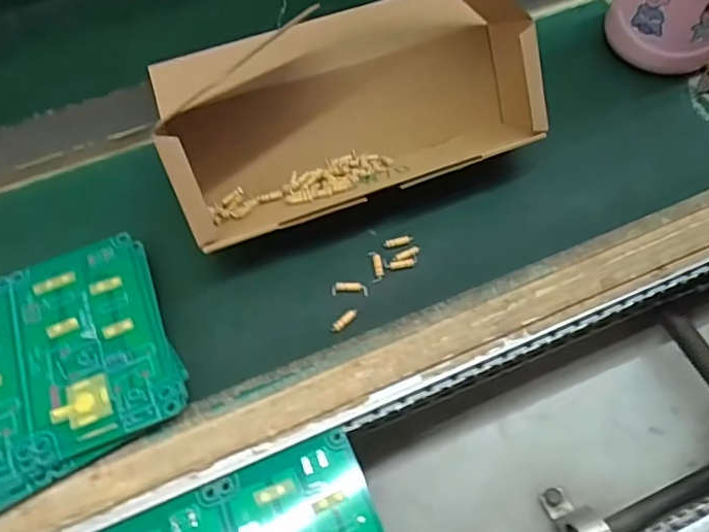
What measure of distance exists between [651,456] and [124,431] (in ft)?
1.288

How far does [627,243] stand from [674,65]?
17.5 cm

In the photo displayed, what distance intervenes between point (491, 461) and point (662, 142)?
0.294m

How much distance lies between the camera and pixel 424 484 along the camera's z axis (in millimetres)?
453

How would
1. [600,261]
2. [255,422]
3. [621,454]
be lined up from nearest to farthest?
[255,422], [600,261], [621,454]

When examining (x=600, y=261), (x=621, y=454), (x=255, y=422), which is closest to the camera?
(x=255, y=422)

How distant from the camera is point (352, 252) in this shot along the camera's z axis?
425 millimetres

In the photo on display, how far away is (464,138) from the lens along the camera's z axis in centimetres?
45.2

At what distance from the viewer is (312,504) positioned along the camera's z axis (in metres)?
0.353

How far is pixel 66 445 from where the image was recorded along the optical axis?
0.346 metres

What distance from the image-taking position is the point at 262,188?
44.3cm

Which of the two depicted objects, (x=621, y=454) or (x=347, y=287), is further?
(x=621, y=454)

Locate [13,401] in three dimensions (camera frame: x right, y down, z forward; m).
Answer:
(-0.209, 0.083, 0.361)

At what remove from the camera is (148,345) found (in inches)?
14.74

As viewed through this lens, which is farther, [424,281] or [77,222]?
[77,222]

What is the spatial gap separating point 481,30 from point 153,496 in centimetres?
39.9

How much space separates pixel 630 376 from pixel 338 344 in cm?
26.8

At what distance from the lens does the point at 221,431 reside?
1.200 ft

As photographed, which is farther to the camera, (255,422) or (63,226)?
(63,226)

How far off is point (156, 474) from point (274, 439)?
7.4cm

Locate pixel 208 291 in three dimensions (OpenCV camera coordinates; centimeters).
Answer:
(-10.4, 1.8, 41.6)

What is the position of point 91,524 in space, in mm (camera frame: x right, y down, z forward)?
(-156, 153, 347)

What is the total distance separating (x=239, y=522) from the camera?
0.350 m
